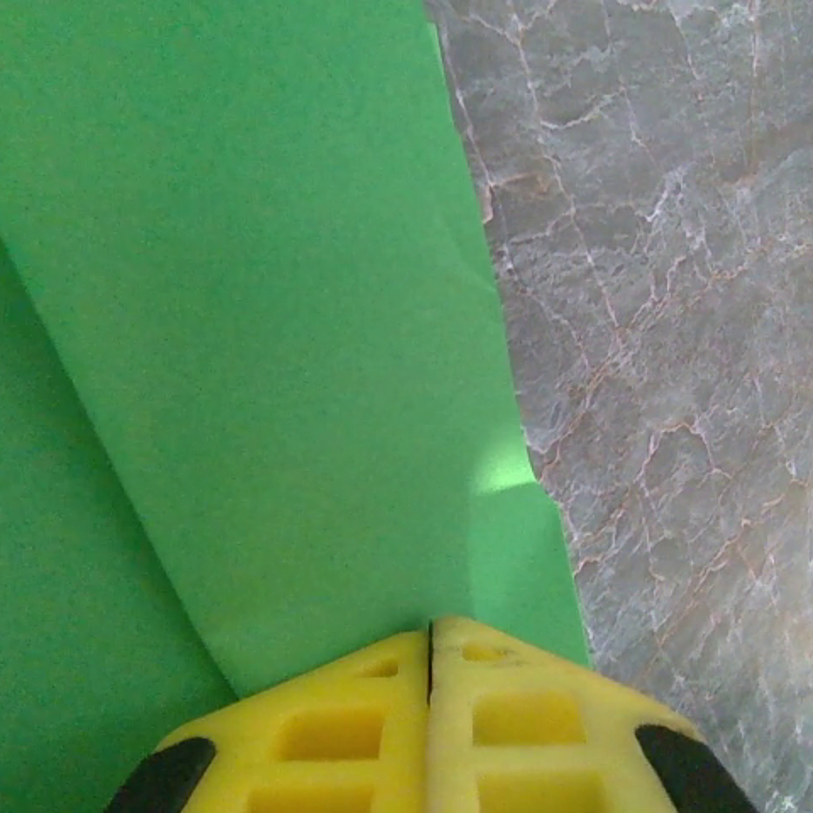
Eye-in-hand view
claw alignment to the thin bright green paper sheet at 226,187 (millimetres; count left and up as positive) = +22, +63
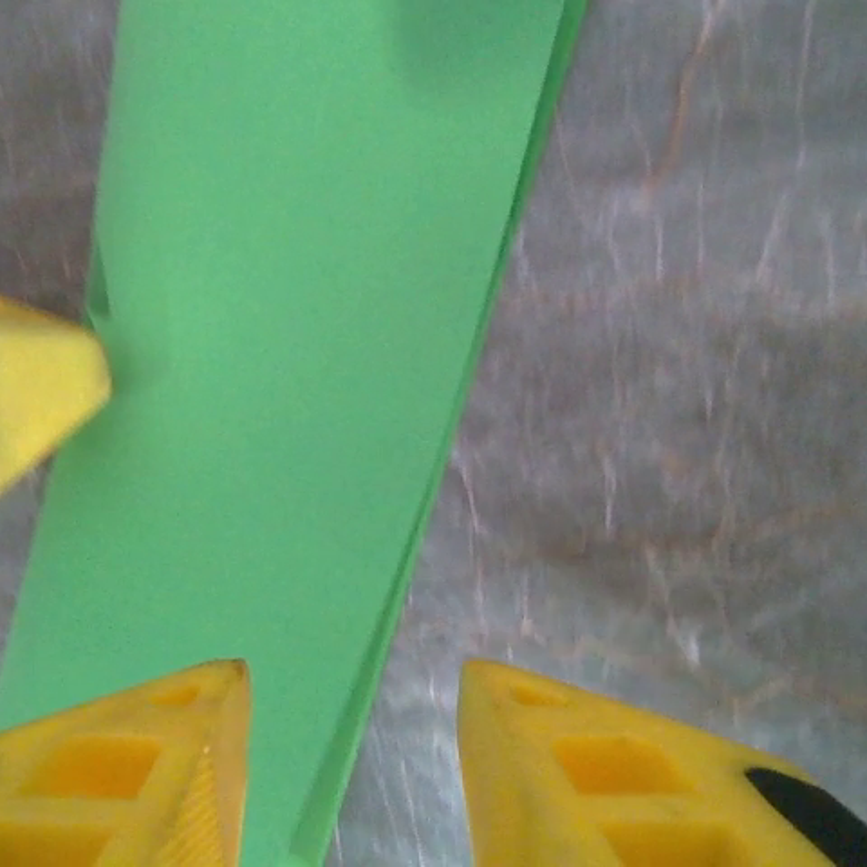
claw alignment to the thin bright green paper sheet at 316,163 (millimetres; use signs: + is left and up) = +8, +59
